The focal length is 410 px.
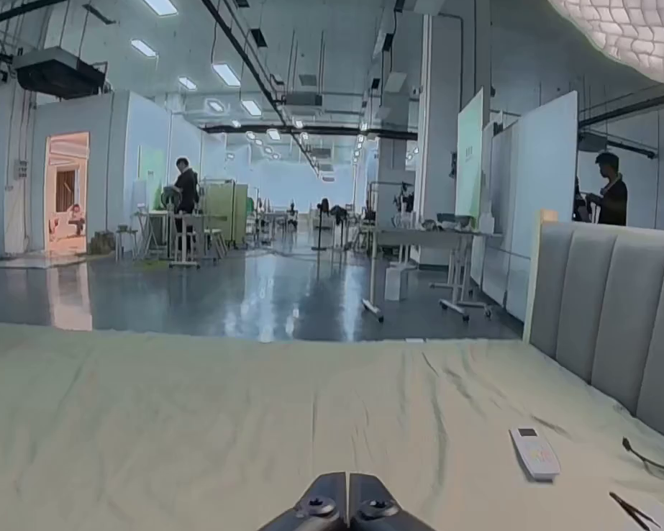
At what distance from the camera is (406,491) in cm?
45.4

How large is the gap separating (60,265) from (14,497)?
6338 mm

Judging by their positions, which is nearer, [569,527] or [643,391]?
[569,527]

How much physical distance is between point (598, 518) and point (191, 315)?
3272 mm

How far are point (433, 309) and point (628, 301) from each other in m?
3.00

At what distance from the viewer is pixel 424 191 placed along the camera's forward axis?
5813 mm

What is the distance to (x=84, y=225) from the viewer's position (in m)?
6.60

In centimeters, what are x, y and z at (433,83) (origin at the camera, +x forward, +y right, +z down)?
(563.9, 147.9, -275.3)

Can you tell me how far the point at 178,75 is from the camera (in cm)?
705.1

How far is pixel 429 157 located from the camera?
575.8 centimetres

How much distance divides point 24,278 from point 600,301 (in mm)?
6094

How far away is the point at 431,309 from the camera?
3.62 metres

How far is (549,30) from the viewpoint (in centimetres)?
590.6

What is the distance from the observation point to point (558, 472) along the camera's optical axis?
457 millimetres

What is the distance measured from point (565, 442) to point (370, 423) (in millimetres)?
328

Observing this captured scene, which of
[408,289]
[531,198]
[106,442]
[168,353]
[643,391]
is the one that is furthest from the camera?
[408,289]

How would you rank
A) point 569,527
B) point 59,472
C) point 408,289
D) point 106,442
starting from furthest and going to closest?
point 408,289 → point 106,442 → point 59,472 → point 569,527

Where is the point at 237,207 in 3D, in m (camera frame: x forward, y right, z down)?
(6.687, -1.570, -0.978)

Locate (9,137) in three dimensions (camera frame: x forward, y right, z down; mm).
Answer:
(5762, -5861, -2464)

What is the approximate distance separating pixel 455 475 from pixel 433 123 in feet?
19.35

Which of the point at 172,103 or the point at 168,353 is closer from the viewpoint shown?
the point at 168,353

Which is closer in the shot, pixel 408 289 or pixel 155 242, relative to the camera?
pixel 408 289

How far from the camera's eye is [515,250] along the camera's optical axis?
10.987 feet
